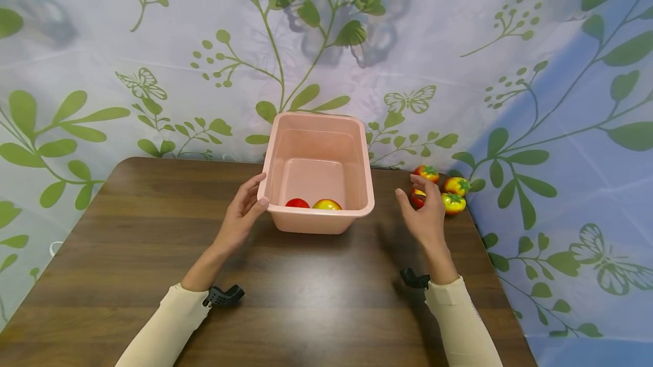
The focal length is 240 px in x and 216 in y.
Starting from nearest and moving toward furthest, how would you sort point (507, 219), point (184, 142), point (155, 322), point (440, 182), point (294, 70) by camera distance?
1. point (155, 322)
2. point (294, 70)
3. point (507, 219)
4. point (184, 142)
5. point (440, 182)

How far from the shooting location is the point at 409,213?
0.477 m

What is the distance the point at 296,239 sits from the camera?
59.4 cm

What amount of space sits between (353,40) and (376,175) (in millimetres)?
434

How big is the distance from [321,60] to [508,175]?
0.534m

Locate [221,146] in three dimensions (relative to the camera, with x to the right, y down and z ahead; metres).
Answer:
(-0.283, -0.119, 0.673)

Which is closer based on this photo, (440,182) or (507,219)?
(507,219)

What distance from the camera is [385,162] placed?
75.6 cm

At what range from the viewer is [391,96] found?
560 mm

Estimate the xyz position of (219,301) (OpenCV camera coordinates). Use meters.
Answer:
(-0.178, 0.226, 0.415)

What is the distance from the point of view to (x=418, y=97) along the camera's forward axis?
0.559 metres

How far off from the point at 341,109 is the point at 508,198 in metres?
0.474

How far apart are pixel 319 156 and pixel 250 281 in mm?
421

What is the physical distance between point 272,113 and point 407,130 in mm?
361

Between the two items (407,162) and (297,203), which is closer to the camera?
(297,203)

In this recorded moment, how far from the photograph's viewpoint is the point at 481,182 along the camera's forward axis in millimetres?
673

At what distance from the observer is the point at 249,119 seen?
0.594 m

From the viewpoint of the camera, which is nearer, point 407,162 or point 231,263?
point 231,263

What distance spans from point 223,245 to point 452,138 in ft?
2.031

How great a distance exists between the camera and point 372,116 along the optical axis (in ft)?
2.026

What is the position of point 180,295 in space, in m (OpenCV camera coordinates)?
(-0.229, 0.199, 0.386)

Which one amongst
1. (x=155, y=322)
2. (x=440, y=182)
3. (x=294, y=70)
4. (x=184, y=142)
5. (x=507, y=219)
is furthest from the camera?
(x=440, y=182)

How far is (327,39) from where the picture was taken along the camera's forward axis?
1.516 feet
